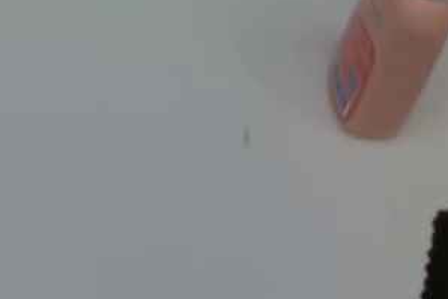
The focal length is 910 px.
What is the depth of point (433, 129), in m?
0.416
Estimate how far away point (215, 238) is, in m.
0.382
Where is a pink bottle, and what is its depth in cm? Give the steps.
Position in the image: (405, 17)
Opposite edges: (354, 13), (441, 49)
Apparent size = √((441 - 354)² + (49 - 13)²) = 94 px
True size ≈ 3.8 cm
Depth = focal length × true size / apparent size = 910 × 3.8 / 94 = 36.8 cm
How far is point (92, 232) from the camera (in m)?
0.383
